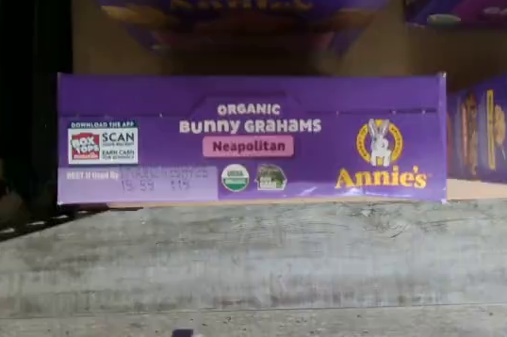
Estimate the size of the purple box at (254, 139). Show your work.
Real size ≈ 13.5 cm
Endpoints: (58, 139), (446, 139)
Size in the image = 446 - 58 = 388 px
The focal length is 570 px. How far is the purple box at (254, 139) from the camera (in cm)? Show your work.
Distance = focal length * real size / size in the image = 570 * 13.5 / 388 = 19.8 cm
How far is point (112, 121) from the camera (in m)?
0.200
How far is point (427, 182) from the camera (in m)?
0.195
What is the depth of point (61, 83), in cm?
20.3
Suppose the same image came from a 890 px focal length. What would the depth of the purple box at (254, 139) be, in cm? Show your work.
Distance = focal length * real size / size in the image = 890 * 13.5 / 388 = 31.0 cm
